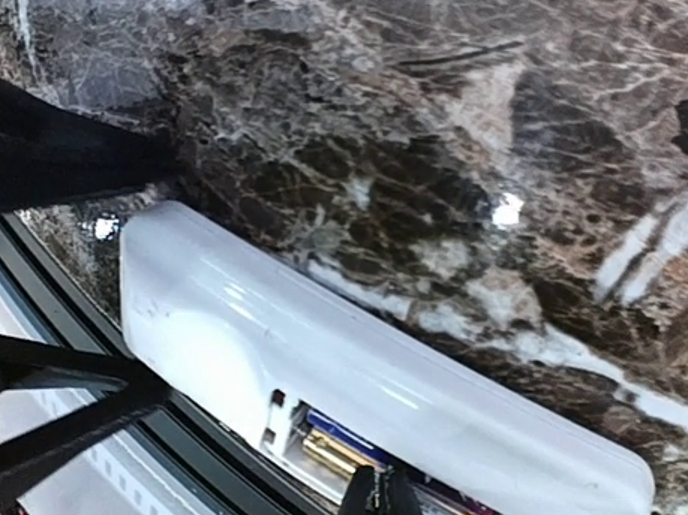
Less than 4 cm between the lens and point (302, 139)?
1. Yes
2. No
2. No
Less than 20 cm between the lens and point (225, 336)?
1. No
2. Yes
2. Yes
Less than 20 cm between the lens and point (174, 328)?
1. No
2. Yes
2. Yes
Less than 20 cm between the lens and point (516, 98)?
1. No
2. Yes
2. Yes
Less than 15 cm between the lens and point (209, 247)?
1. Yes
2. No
1. Yes
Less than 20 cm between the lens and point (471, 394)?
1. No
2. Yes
2. Yes
